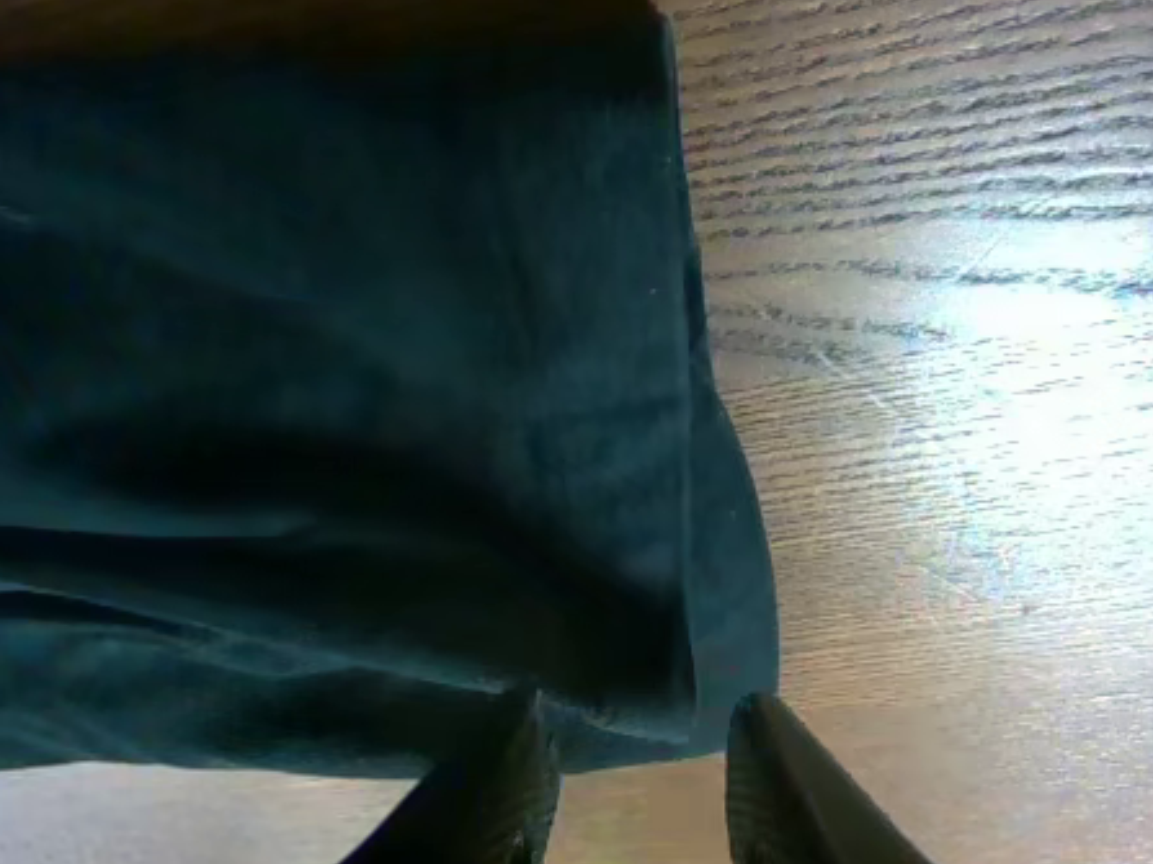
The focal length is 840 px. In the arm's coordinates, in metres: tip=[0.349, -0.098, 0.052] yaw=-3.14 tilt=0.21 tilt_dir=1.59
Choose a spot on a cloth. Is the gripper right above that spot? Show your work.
Cloth: pixel (290, 481)
Spot straight below the gripper: (640, 447)
Error right in the image ≈ -0.059 m
Error up in the image ≈ -0.006 m
Image right, in the arm's axes = (cos(yaw), sin(yaw)) = (cos(-3.14), sin(-3.14)) = (-1.000, -0.002)
Image up, in the arm's axes = (-sin(yaw), cos(yaw)) = (0.002, -1.000)
Move = error right × image right + error up × image up = -0.059 × (-1.000, -0.002) + (-0.006) × (0.002, -1.000) = (0.059, 0.006) m
Target = tip + move = (0.349, -0.098) + (0.059, 0.006) = (0.408, -0.092) m
Distance to move = √(0.059² + 0.006²) = 0.059 m
Lined up (within 0.02 m)? 0.059 ≥ 0.02, so no
